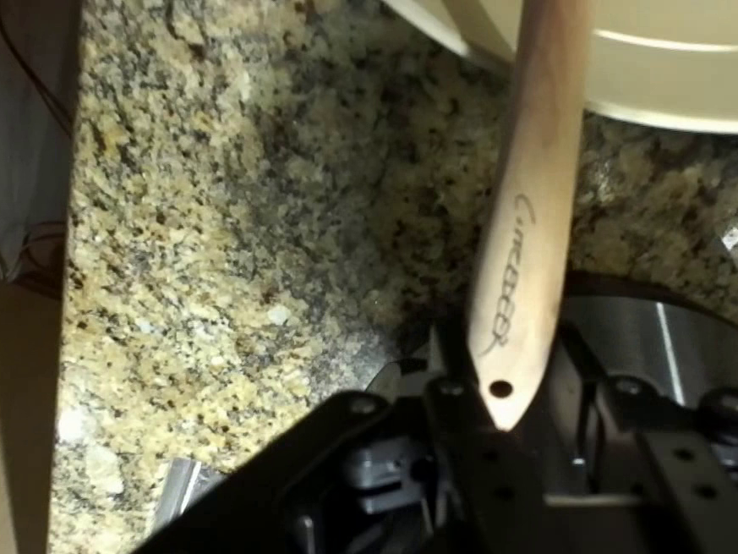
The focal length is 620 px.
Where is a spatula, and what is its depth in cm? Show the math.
Location: (529, 211)
Edges: (493, 206), (571, 219)
Apparent span = sqrt((571 - 493)^2 + (219 - 206)^2) = 79 px
Real span ≈ 1.9 cm
Distance = focal length * real span / apparent span = 620 * 1.9 / 79 = 14.9 cm
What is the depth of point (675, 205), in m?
0.300
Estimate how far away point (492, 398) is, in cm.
15.9
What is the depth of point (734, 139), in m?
0.225
